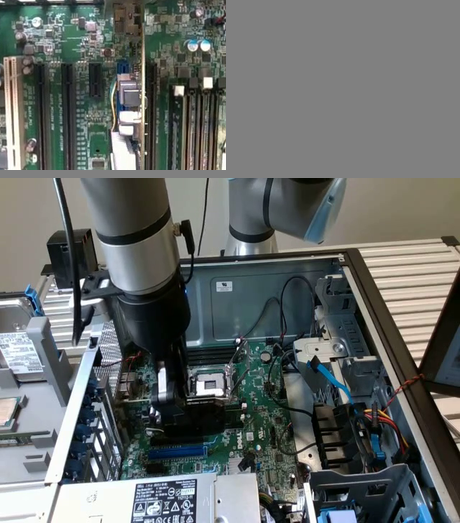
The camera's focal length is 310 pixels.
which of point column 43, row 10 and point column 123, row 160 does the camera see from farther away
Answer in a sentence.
Point column 43, row 10 is more distant.

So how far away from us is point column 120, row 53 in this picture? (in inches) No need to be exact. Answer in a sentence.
Its depth is about 9 inches.

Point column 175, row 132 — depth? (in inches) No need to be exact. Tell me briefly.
Around 9 inches.

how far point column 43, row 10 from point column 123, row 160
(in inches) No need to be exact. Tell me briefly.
Straight line: 6 inches.

